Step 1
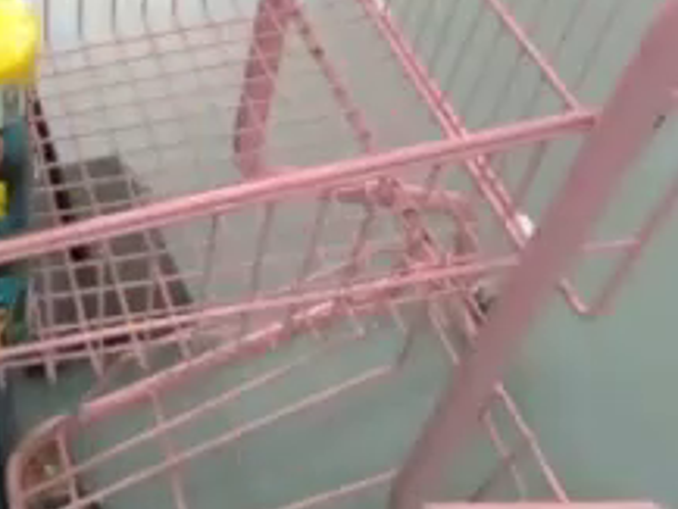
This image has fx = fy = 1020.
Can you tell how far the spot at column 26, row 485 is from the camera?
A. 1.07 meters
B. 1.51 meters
A.
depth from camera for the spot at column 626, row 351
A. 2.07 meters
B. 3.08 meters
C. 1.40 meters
C.
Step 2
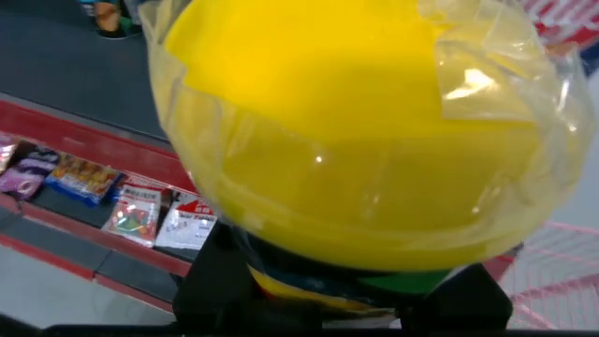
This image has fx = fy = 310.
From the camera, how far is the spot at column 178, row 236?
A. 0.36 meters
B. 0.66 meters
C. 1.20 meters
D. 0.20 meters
B.
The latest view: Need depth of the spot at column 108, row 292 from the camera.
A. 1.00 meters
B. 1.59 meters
A.
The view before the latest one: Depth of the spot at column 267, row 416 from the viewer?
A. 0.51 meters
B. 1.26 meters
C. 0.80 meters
B.
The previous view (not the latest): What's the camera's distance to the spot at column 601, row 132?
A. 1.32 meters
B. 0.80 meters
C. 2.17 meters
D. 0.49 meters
D.
